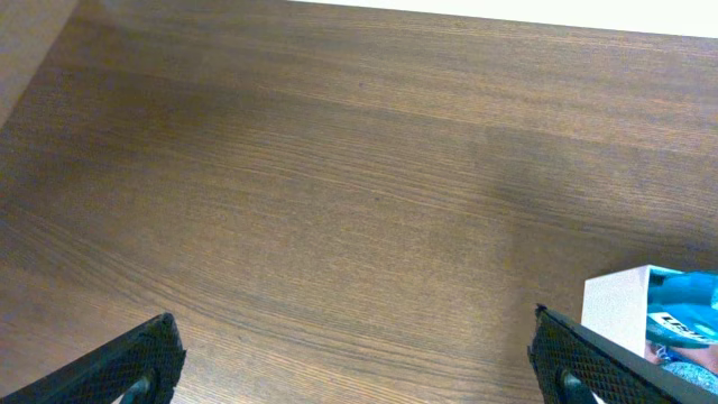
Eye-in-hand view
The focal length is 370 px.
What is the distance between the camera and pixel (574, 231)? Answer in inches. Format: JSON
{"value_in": 13.7}
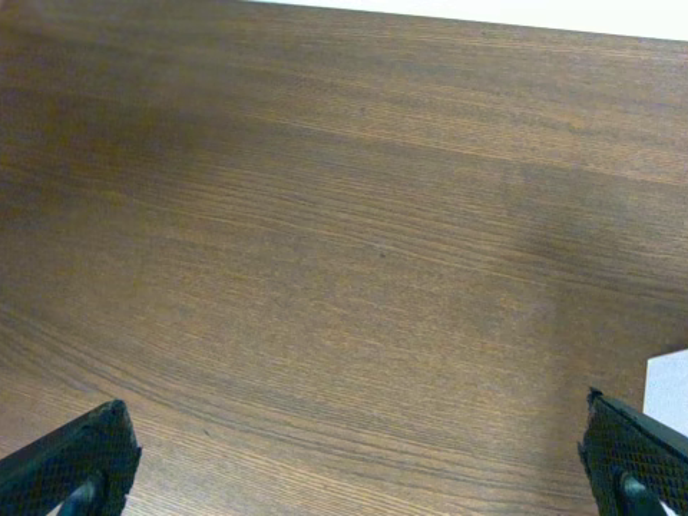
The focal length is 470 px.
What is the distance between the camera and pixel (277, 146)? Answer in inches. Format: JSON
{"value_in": 17.3}
